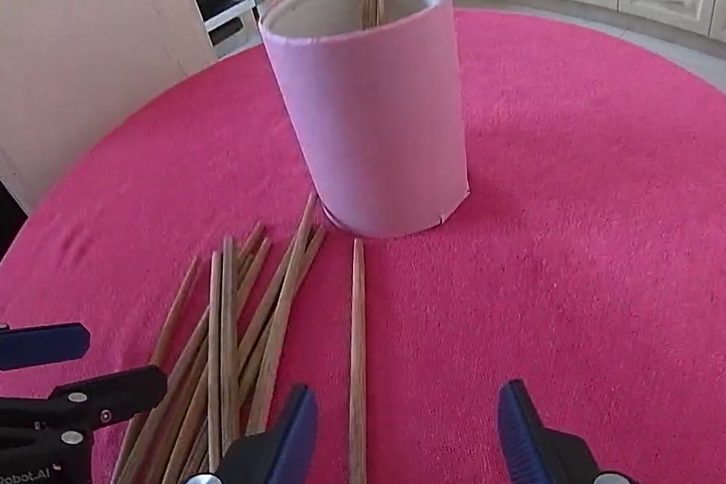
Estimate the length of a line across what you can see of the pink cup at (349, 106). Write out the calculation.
Actual size: about 7.0 cm
Opposite edges: (288, 113), (460, 96)
Size in pixels = sqrt((460 - 288)^2 + (113 - 96)^2) = 173 px
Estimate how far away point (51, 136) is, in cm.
38.7
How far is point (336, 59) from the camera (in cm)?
15.6
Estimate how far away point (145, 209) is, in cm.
28.1
